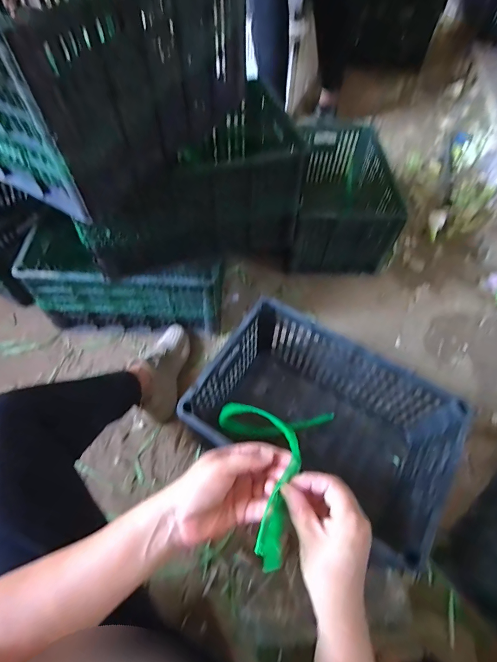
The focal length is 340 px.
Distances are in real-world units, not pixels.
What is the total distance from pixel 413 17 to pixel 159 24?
1978 mm

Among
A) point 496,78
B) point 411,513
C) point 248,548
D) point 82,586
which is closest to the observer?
point 82,586

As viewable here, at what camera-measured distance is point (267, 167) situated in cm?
62.2

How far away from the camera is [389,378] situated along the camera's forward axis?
0.68m

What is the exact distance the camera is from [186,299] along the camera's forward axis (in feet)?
2.62

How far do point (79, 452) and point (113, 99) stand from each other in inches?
19.91

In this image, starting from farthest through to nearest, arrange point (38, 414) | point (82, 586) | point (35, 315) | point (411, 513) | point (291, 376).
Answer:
point (35, 315), point (291, 376), point (411, 513), point (38, 414), point (82, 586)

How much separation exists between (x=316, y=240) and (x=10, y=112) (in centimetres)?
73.6

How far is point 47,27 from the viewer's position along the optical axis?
12.89 inches

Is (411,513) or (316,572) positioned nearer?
(316,572)

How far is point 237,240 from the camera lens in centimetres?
75.7

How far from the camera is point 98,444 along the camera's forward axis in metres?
0.78

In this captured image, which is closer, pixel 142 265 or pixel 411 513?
pixel 411 513

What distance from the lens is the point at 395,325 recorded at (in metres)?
0.98

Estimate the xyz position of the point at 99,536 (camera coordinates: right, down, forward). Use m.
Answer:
(-0.134, 0.184, 0.304)

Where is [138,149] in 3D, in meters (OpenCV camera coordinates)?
(-0.166, -0.274, 0.511)

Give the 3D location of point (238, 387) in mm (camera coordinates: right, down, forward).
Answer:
(-24, 141, 846)

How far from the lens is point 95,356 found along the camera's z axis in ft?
2.97

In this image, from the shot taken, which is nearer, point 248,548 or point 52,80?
point 52,80

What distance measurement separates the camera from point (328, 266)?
1.04m

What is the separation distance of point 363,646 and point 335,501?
0.11 m

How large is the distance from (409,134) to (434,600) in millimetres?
1754

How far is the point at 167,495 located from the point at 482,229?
1374 mm
